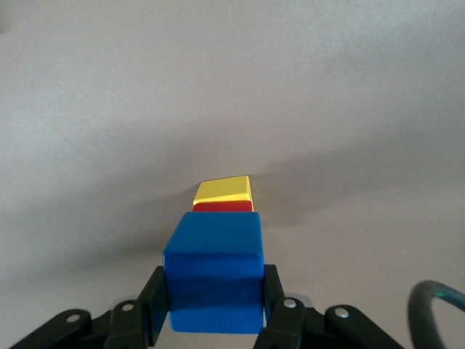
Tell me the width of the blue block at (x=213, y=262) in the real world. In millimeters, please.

Around 49mm, I'd say.

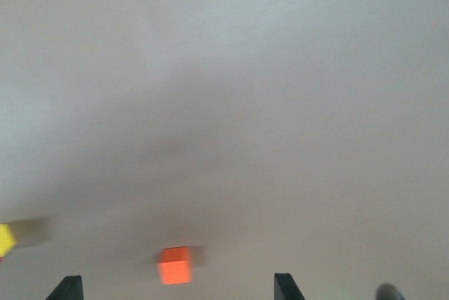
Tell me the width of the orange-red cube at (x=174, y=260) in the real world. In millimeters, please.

Around 63mm, I'd say.

